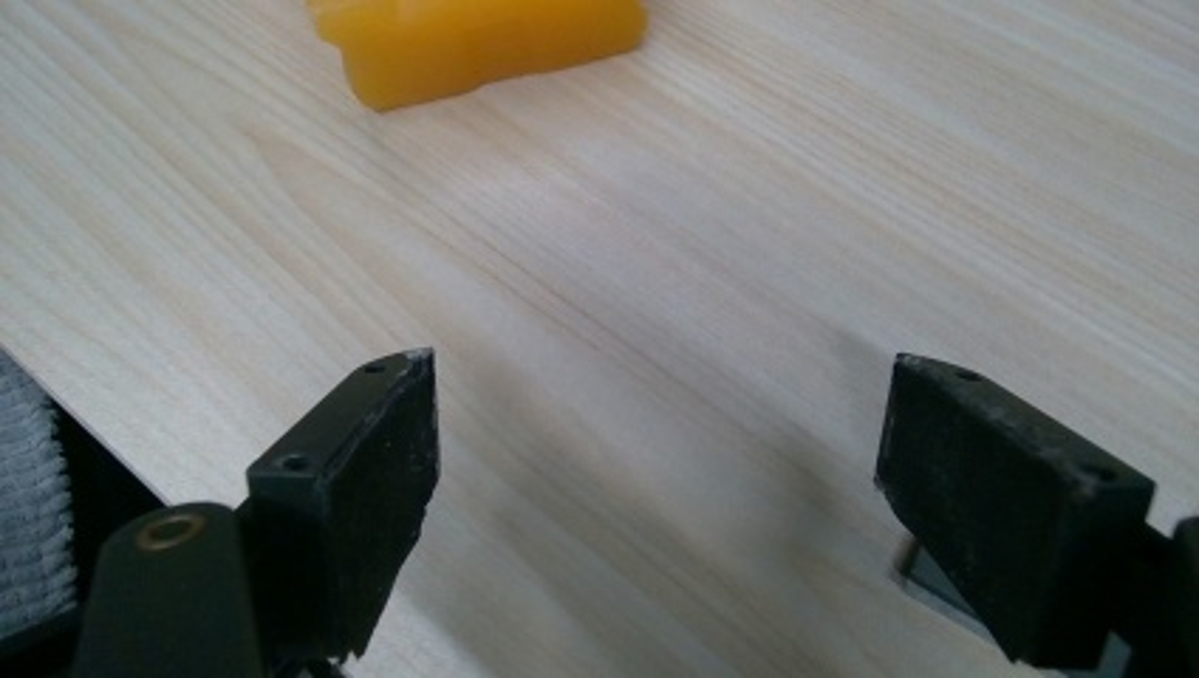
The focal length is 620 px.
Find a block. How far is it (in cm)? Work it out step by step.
Pixel: (473, 43)
Edge pixels: (340, 55), (615, 55)
Size in pixels = 615 − 340 = 275 px
Actual size ≈ 6.4 cm
Distance from the camera = focal length × actual size ÷ size in pixels = 620 × 6.4 ÷ 275 = 14.4 cm
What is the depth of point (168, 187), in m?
0.146
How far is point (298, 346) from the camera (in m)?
0.135
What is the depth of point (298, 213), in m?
0.144
